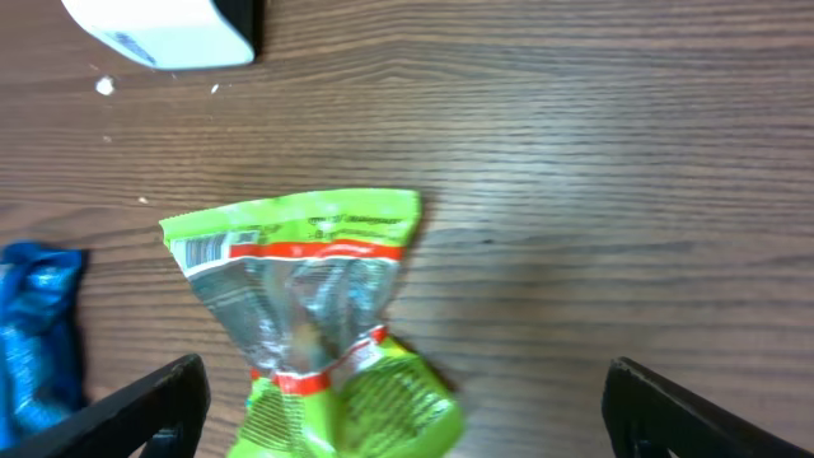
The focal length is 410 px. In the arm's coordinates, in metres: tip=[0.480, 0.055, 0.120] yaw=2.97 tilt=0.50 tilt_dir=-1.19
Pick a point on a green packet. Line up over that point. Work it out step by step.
Green packet: pixel (289, 258)
Where the gripper would land: (470, 292)
Gap right in the image ~ -0.101 m
Gap up in the image ~ 0.016 m
Image right, in the arm's axes = (cos(yaw), sin(yaw)) = (cos(2.97), sin(2.97)) = (-0.985, 0.171)
Image up, in the arm's axes = (-sin(yaw), cos(yaw)) = (-0.171, -0.985)
Move = gap right * image right + gap up * image up = -0.101 * (-0.985, 0.171) + 0.016 * (-0.171, -0.985) = (0.097, -0.033) m
Goal = tip + move = (0.480, 0.055) + (0.097, -0.033) = (0.577, 0.022) m
Length of the move = sqrt(0.097**2 + (-0.033)**2) = 0.102 m
Lined up before the move (within 0.02 m)? 0.102 >= 0.02, so no
